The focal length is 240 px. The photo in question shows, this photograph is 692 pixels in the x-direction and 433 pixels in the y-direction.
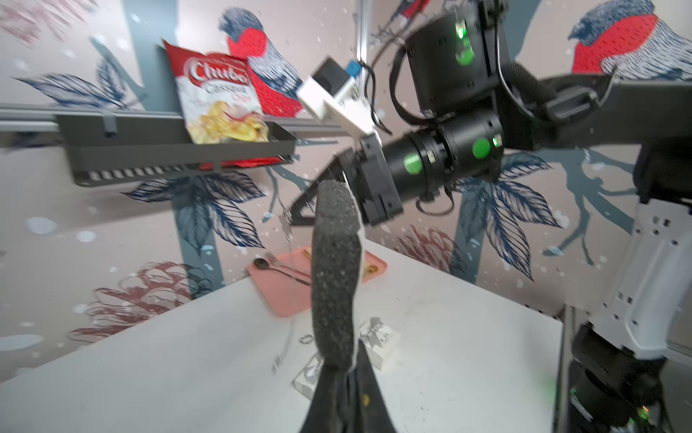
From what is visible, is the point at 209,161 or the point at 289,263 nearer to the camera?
the point at 209,161

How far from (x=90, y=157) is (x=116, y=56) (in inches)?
9.71

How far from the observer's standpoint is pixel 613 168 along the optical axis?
53.9 cm

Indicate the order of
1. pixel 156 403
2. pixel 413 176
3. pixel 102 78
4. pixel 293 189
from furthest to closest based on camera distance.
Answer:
pixel 293 189 → pixel 102 78 → pixel 156 403 → pixel 413 176

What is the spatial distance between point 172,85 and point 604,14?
0.921 meters

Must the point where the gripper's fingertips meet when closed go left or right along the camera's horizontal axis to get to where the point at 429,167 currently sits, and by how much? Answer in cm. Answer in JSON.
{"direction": "right", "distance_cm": 7.1}

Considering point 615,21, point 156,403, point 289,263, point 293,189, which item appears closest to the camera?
point 156,403

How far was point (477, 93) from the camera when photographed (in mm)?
191

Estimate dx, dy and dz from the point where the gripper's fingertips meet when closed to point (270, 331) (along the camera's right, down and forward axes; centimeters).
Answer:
(-16.7, 19.9, 44.8)

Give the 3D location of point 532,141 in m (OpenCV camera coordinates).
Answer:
(0.153, -0.053, 0.197)

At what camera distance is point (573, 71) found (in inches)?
21.33

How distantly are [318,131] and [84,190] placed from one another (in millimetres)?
618

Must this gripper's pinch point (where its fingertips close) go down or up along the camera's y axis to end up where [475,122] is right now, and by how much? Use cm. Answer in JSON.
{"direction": "up", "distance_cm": 12.0}

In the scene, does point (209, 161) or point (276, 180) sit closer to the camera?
point (209, 161)

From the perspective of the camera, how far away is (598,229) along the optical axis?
58.0cm

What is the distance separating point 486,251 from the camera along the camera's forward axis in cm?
75.9

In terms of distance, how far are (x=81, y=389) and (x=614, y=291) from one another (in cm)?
84.4

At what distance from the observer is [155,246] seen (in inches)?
22.66

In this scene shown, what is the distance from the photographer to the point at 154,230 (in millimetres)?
568

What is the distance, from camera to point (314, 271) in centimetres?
6.5

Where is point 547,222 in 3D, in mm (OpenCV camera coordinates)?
(535, 27, 641)

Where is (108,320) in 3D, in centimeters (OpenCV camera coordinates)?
(-51.9, 22.4, 53.3)

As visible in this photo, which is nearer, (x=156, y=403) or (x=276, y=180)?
(x=156, y=403)

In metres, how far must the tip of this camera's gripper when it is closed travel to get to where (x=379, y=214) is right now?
0.109

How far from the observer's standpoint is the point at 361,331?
53.6cm

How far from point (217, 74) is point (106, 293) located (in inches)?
19.84

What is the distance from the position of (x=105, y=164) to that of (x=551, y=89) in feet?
1.816
